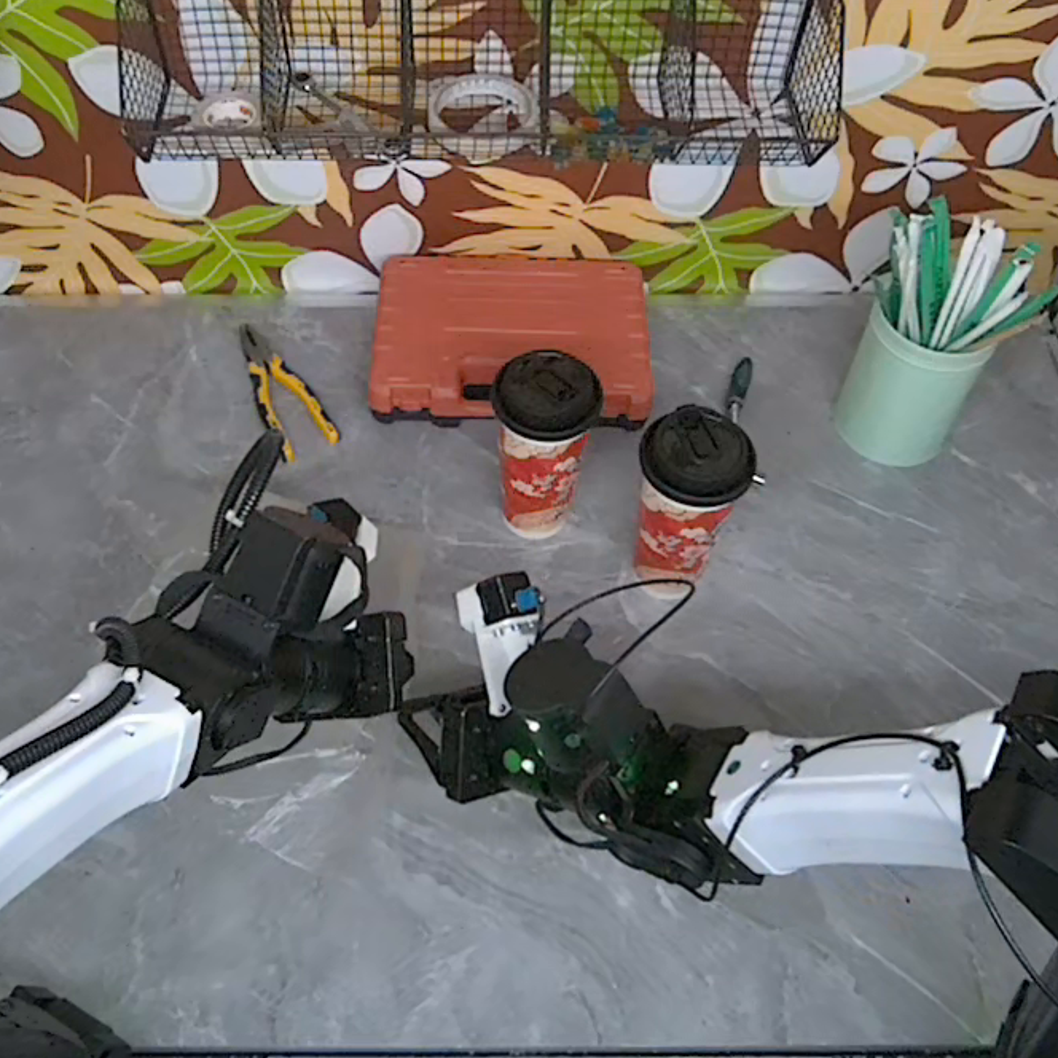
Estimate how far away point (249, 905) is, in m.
0.852
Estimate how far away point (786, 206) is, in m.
1.177
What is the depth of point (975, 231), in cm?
99.7
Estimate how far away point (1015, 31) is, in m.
1.024
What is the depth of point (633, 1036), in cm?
80.0
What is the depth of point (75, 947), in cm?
83.5
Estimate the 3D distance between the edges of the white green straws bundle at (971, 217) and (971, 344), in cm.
11.1
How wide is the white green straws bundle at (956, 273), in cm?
12.7
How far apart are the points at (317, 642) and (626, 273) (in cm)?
58.8
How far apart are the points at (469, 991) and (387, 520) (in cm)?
40.2
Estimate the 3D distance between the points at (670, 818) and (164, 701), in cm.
28.7
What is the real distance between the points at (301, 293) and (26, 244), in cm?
29.0
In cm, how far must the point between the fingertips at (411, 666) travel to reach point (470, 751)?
11.5
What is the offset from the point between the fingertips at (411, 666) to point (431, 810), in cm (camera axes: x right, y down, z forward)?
1.4, 11.5, 2.6
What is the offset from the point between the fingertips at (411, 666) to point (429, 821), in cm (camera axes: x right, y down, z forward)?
1.3, 12.2, 2.1
